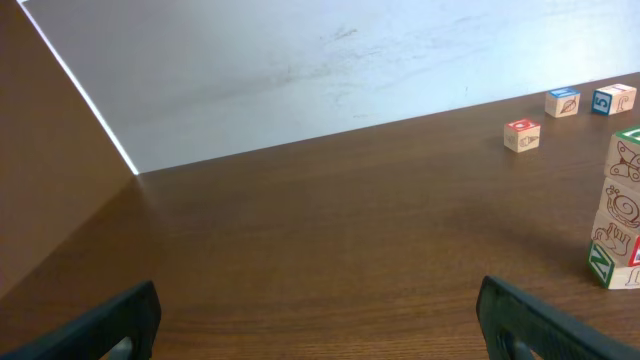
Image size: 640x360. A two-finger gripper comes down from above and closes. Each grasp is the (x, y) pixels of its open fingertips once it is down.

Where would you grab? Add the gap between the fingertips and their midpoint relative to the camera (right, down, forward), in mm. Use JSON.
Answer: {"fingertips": [[496, 140], [548, 139]], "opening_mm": 59, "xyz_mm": [262, -53, 422]}

